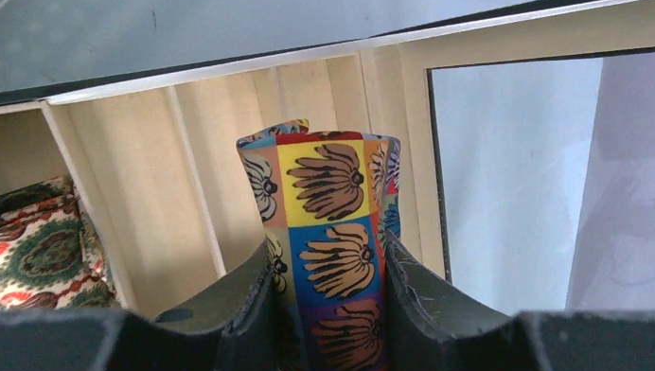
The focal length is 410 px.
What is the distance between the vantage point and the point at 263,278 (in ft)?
0.32

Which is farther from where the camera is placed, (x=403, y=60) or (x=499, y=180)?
(x=499, y=180)

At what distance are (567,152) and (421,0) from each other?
26.5 centimetres

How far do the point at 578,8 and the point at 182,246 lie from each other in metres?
0.27

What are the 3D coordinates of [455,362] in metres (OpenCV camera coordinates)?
(0.016, 0.022, 0.050)

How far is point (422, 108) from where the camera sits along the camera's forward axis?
0.911 ft

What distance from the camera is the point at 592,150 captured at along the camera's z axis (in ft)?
1.59

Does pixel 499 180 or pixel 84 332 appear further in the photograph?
pixel 499 180

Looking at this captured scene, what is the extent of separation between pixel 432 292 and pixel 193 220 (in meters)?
0.23

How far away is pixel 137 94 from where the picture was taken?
0.26m

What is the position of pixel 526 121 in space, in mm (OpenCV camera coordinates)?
(211, -67, 422)

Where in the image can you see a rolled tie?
(334,253)

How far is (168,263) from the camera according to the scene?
286 mm

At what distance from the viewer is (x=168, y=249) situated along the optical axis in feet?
0.93

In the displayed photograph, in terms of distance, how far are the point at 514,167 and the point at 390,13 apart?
0.704 ft

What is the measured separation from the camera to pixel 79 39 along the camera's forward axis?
9.44 inches

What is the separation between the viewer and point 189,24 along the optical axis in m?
0.26
